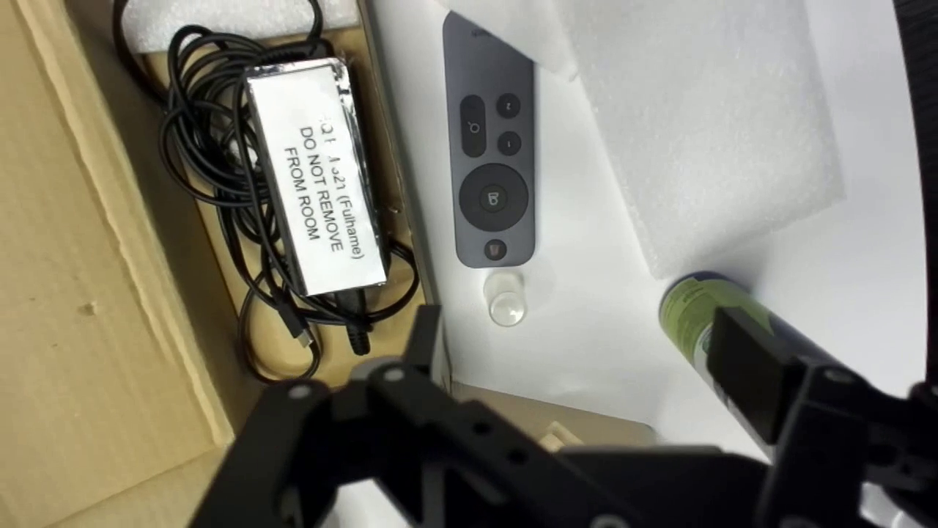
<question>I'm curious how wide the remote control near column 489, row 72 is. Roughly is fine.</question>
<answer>5 cm.</answer>
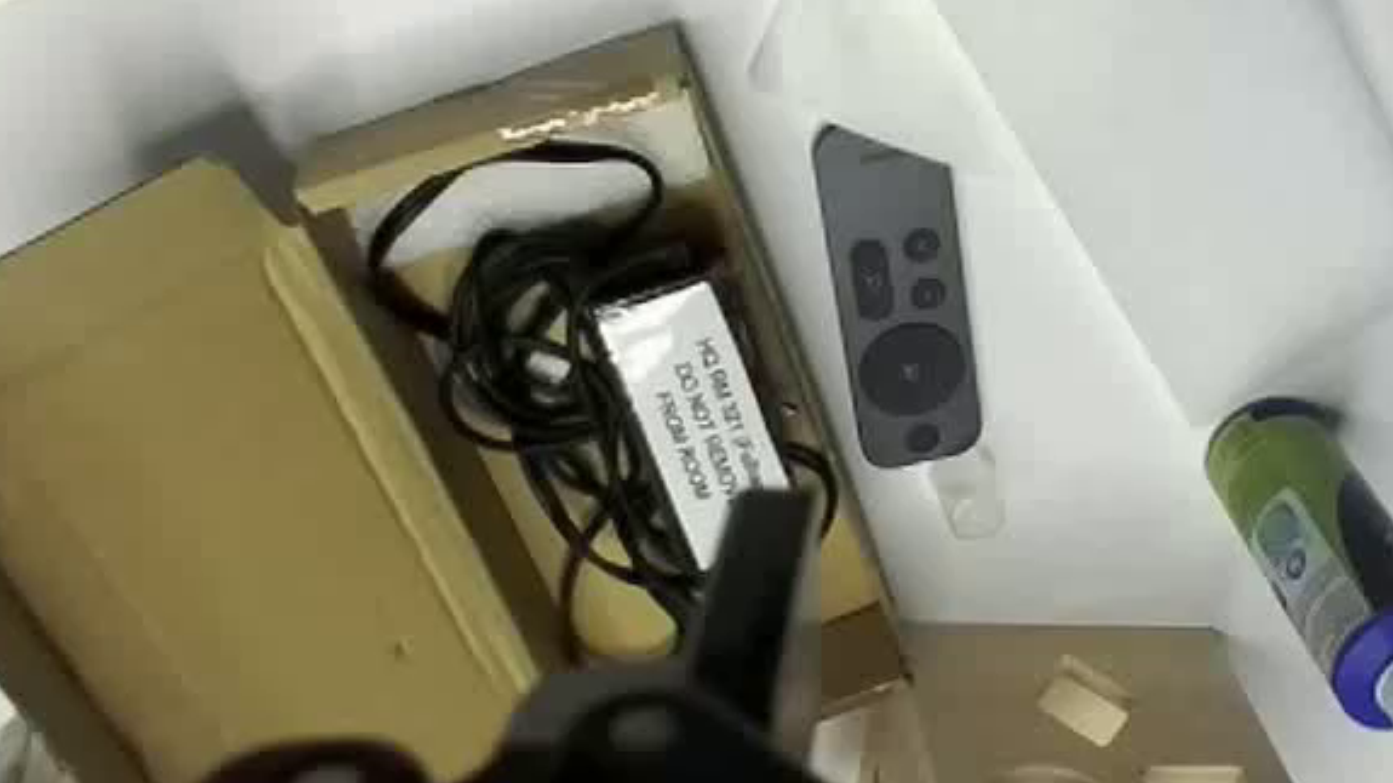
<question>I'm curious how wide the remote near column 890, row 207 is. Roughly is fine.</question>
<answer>4 cm.</answer>
